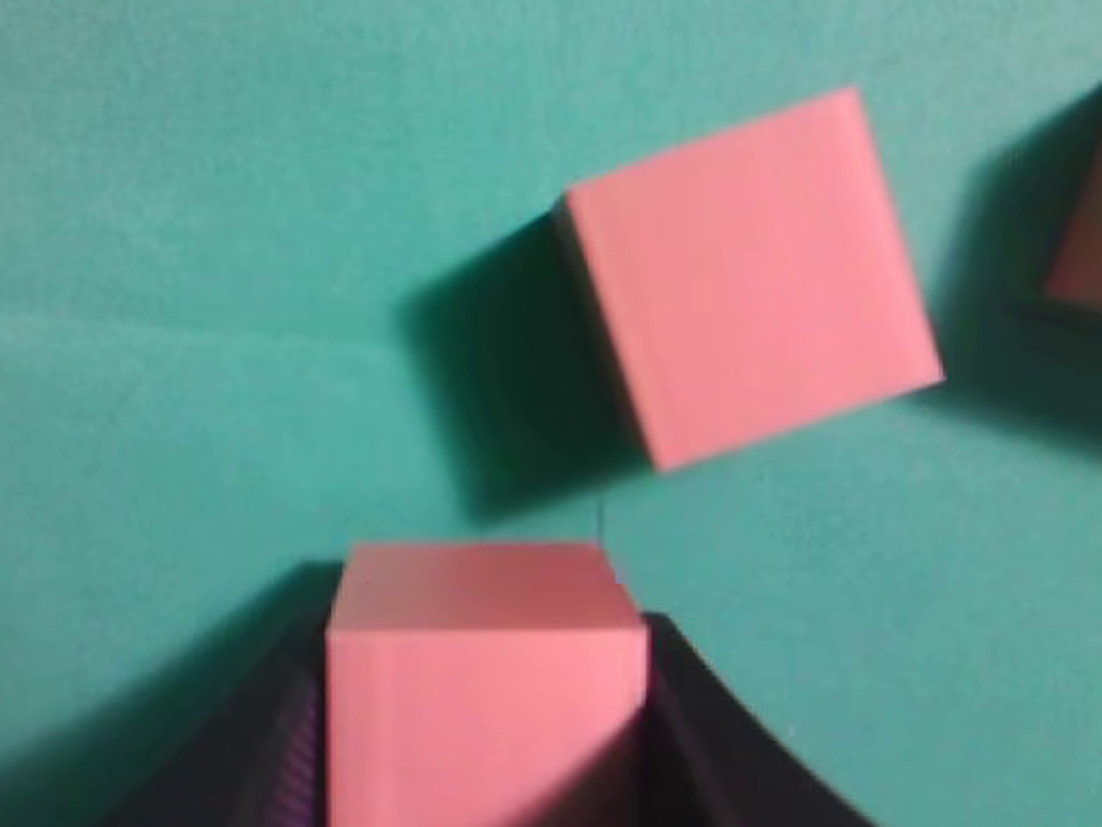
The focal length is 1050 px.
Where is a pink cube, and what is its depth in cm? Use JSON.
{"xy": [485, 664], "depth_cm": 9.8}
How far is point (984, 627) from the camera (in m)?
0.140
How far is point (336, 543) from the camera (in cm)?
14.2
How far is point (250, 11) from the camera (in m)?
0.134
